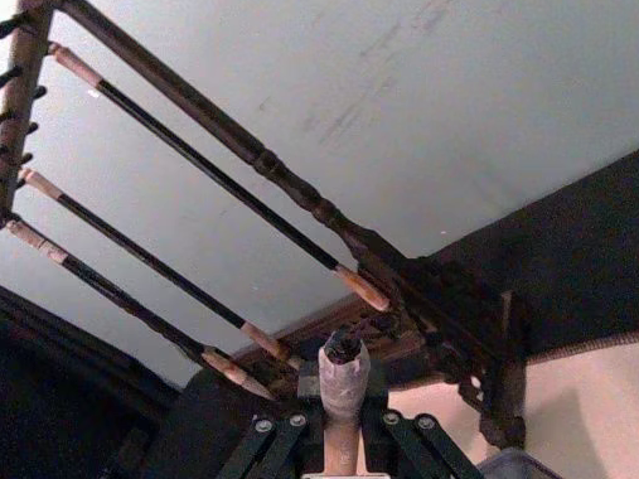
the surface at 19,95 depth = 278 mm
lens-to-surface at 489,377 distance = 288 mm
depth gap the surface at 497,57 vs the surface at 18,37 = 92 mm
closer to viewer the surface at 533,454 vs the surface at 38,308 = The surface at 533,454
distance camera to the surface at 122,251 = 727 mm
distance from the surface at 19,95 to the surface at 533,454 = 348 mm
